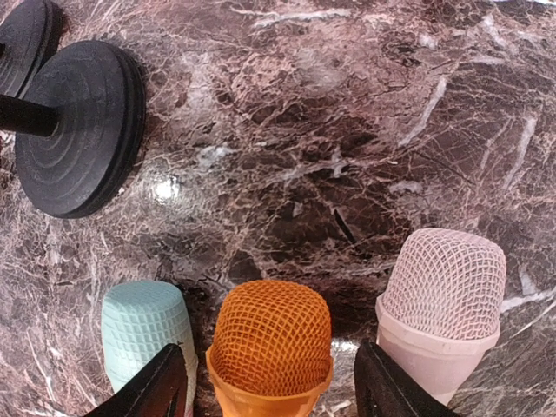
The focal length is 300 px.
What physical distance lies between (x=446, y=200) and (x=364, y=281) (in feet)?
0.168

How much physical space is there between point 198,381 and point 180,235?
0.082 metres

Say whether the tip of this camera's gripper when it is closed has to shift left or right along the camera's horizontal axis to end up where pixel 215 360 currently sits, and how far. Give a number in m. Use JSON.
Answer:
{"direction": "left", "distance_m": 0.020}

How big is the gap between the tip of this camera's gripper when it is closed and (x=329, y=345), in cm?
2.1

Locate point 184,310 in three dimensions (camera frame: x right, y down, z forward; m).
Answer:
(-0.038, 0.045, 0.123)

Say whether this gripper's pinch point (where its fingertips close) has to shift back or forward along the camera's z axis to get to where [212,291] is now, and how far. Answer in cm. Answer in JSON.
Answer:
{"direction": "forward", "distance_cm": 4.4}

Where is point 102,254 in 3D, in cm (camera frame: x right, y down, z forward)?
(-9.6, 2.6, 15.1)

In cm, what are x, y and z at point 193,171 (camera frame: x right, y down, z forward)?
(-3.6, -1.8, 13.7)

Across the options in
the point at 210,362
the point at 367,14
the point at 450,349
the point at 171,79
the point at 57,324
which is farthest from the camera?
the point at 57,324

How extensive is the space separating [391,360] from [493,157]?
102 millimetres

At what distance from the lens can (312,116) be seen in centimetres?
12.5

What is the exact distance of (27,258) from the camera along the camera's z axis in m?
0.168

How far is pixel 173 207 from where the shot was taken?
0.459 ft

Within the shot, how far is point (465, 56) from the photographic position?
4.28 inches

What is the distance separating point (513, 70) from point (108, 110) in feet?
0.675

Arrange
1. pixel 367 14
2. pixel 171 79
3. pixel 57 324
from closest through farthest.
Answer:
pixel 367 14 → pixel 171 79 → pixel 57 324

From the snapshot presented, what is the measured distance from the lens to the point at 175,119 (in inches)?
5.43

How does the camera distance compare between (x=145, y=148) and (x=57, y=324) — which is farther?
(x=57, y=324)

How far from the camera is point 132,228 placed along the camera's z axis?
145mm

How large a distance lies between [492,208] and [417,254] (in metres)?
0.060

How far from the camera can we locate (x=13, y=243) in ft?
0.563

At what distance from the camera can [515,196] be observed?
107 millimetres

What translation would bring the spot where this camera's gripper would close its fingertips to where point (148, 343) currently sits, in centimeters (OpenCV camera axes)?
(-4.8, 0.1, 1.0)

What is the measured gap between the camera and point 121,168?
137 mm

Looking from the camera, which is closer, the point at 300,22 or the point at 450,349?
the point at 450,349

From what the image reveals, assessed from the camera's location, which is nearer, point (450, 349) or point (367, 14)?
point (450, 349)

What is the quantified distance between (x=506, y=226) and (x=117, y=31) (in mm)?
238
